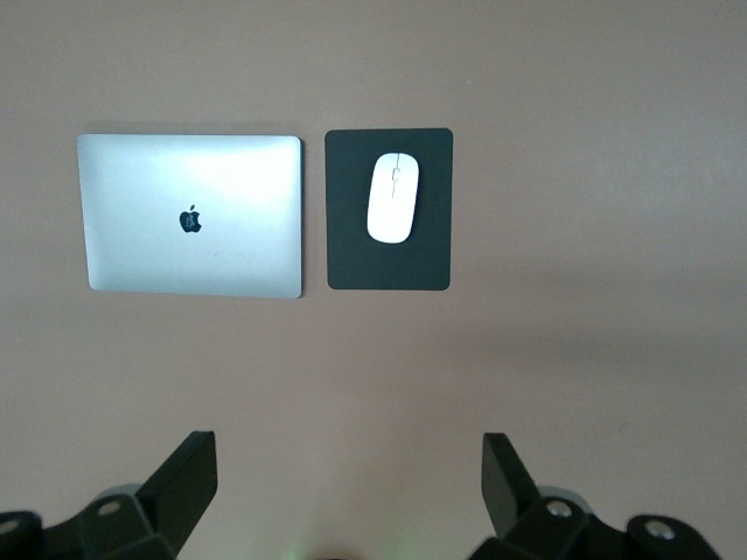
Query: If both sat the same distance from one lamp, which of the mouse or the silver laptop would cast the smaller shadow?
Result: The mouse
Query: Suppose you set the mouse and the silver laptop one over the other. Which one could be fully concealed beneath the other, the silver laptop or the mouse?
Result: The mouse
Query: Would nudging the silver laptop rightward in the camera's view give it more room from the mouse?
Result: No
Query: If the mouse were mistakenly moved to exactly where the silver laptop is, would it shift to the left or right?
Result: Left
